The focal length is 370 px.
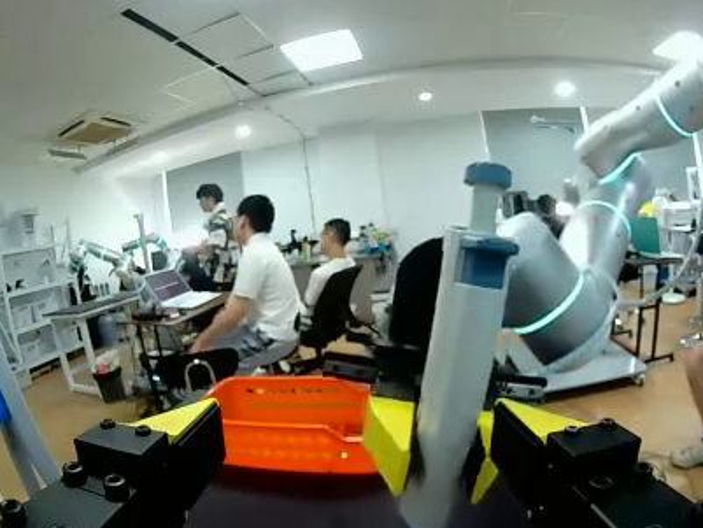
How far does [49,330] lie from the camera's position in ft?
10.93

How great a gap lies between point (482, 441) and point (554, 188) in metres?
5.70

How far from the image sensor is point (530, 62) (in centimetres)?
314.8

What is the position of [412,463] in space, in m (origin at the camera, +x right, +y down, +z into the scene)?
(0.023, 0.074, 0.122)

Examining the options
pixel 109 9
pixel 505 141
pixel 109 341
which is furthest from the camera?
pixel 505 141

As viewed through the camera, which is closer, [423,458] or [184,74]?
[423,458]

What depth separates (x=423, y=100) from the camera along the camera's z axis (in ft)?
14.13

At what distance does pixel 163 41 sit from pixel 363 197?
3.54 m

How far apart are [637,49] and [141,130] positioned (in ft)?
18.72

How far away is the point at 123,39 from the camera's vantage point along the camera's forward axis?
1.85 m

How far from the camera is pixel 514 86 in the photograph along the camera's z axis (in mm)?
3800

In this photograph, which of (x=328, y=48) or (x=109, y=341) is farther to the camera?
(x=109, y=341)

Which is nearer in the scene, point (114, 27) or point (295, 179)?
point (114, 27)

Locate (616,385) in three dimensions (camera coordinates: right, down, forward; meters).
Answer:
(1.582, 0.720, 1.729)

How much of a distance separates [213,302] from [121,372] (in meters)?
1.26

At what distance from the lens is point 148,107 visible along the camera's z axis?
3214 mm

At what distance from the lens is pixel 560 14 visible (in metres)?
2.18

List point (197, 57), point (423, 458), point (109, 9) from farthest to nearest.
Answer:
point (197, 57) > point (109, 9) > point (423, 458)

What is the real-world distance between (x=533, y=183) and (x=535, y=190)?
106 mm

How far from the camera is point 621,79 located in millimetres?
3182

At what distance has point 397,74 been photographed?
11.253ft

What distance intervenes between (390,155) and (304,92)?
1884 millimetres

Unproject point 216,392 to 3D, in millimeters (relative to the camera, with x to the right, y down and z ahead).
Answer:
(-222, 210, 558)
